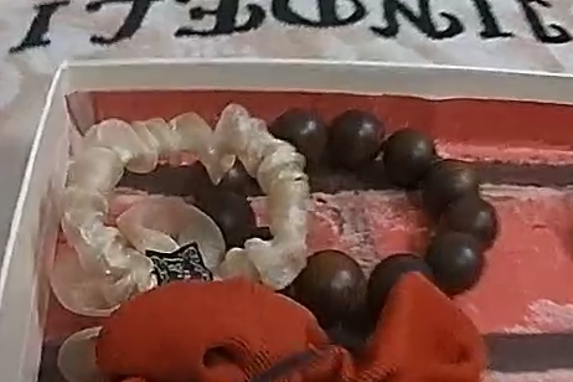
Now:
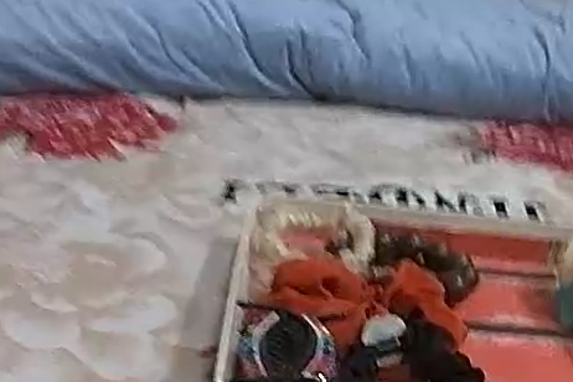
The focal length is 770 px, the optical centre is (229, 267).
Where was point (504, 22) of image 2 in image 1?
out of view
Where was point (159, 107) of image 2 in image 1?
out of view
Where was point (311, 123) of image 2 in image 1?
out of view
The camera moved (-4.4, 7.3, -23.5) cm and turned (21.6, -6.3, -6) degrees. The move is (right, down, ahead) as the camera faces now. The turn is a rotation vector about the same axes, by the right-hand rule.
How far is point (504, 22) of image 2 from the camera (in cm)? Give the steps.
Same point in image 1: out of view, so can't triangulate
Depth: about 94.4 cm
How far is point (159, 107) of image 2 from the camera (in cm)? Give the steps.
Same point in image 1: out of view, so can't triangulate
Depth: about 88.5 cm
